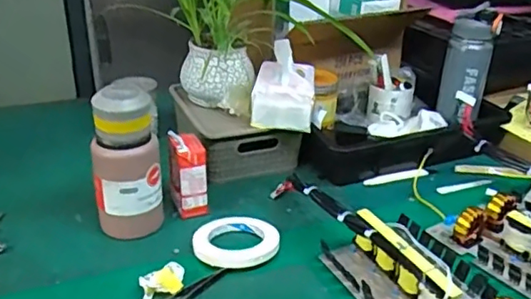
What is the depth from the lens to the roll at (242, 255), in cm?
77.7
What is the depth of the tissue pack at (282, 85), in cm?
93.0
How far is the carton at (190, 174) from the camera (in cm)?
83.3
